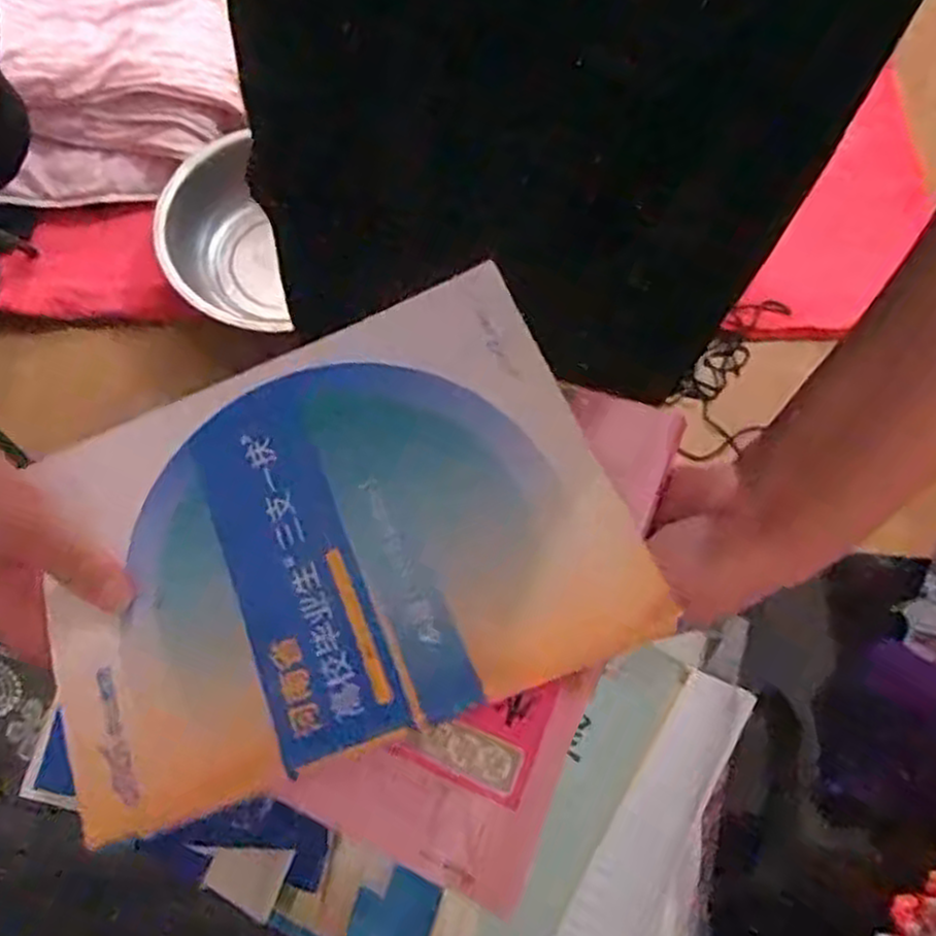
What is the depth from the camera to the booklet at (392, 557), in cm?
35.7
